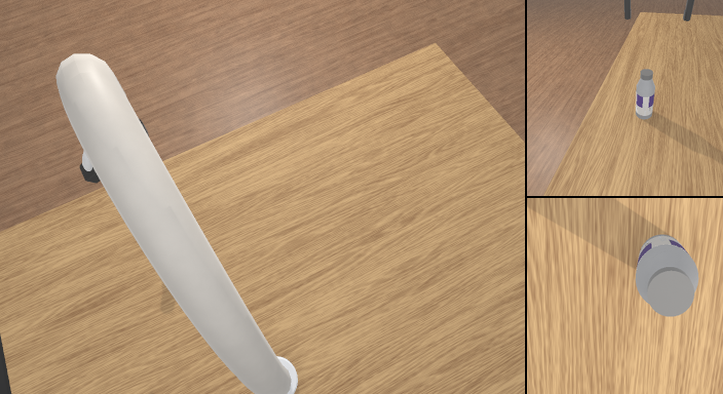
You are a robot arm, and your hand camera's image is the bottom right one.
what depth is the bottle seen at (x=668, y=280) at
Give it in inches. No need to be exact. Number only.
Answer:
8
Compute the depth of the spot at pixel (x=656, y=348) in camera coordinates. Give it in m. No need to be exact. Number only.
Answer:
0.37
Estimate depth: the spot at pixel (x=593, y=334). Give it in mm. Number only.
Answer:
368
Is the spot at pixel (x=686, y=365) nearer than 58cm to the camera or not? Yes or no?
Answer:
Yes.
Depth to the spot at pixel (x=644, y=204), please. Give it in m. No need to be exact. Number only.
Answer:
0.33
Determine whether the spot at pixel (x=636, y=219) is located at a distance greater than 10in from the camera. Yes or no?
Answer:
Yes.
